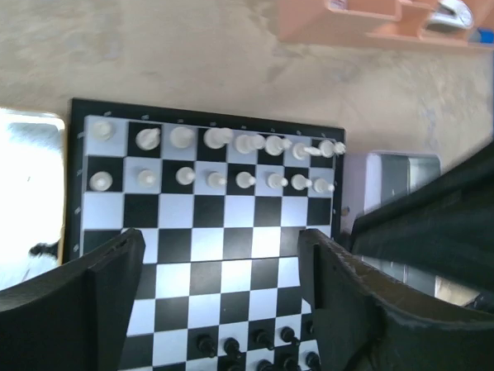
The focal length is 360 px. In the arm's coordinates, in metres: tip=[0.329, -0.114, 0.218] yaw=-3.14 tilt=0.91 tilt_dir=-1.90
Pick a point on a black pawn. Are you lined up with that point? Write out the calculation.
Black pawn: at (288, 337)
Going straight down, the gripper lands at: (154, 205)
Error right in the image: about 0.141 m
Error up in the image: about -0.144 m
Image right, in the arm's axes = (cos(yaw), sin(yaw)) = (cos(-3.14), sin(-3.14)) = (-1.000, -0.002)
Image up, in the arm's axes = (-sin(yaw), cos(yaw)) = (0.002, -1.000)
Move = error right * image right + error up * image up = 0.141 * (-1.000, -0.002) + (-0.144) * (0.002, -1.000) = (-0.141, 0.144) m
Goal = tip + move = (0.329, -0.114) + (-0.141, 0.144) = (0.188, 0.030) m
Length of the move = sqrt((-0.141)^2 + 0.144^2) = 0.202 m
Lined up (within 0.02 m)? 0.202 >= 0.02, so no
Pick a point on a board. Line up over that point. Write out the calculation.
Board: at (217, 292)
Going straight down, the gripper lands at: (154, 205)
Error right in the image: about 0.061 m
Error up in the image: about -0.086 m
Image right, in the arm's axes = (cos(yaw), sin(yaw)) = (cos(-3.14), sin(-3.14)) = (-1.000, -0.002)
Image up, in the arm's axes = (-sin(yaw), cos(yaw)) = (0.002, -1.000)
Move = error right * image right + error up * image up = 0.061 * (-1.000, -0.002) + (-0.086) * (0.002, -1.000) = (-0.061, 0.086) m
Goal = tip + move = (0.329, -0.114) + (-0.061, 0.086) = (0.268, -0.028) m
Length of the move = sqrt((-0.061)^2 + 0.086^2) = 0.105 m
Lined up already (within 0.02 m)? 0.105 >= 0.02, so no
